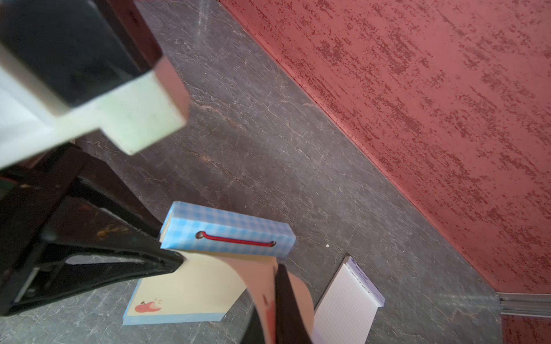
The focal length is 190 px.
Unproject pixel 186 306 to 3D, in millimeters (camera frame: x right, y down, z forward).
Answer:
(-75, 114, 170)

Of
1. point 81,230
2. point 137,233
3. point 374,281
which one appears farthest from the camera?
point 374,281

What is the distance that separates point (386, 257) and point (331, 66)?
0.44 meters

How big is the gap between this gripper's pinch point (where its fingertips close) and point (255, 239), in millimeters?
42

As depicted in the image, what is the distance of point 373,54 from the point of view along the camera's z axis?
43.2cm

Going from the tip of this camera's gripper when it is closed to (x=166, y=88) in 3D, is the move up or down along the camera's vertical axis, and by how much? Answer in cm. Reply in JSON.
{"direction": "up", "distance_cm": 7.6}

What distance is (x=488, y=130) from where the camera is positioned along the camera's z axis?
37.9 centimetres

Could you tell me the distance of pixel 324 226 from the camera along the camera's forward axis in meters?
0.38

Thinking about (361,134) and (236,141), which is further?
(361,134)

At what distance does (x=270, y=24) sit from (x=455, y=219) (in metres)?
0.70

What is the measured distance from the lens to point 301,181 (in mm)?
408

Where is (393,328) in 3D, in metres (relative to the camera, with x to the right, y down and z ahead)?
(0.219, 0.269, 0.347)

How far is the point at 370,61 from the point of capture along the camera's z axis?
0.44 meters

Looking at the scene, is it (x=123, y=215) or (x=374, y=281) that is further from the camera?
(x=374, y=281)

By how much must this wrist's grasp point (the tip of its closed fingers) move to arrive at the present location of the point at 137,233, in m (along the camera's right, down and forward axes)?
(-0.079, -0.016, 0.017)

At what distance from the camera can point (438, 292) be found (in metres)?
0.42

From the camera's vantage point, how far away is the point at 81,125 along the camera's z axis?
0.206 ft

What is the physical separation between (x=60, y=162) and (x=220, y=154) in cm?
26.3

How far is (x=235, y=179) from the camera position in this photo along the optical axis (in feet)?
1.14

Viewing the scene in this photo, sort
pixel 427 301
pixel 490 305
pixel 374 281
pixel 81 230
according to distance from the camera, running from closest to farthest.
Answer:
pixel 81 230, pixel 374 281, pixel 427 301, pixel 490 305

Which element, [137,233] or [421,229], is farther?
[421,229]

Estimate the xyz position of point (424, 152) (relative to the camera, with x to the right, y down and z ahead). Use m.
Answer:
(0.371, -0.034, 0.467)

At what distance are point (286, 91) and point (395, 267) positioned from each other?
1.515ft

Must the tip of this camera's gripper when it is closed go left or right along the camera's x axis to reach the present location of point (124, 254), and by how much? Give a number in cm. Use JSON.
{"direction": "left", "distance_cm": 8.1}

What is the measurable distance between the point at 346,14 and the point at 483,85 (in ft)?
0.96

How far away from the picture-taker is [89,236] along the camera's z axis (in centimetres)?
8.9

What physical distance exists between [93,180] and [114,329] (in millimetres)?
208
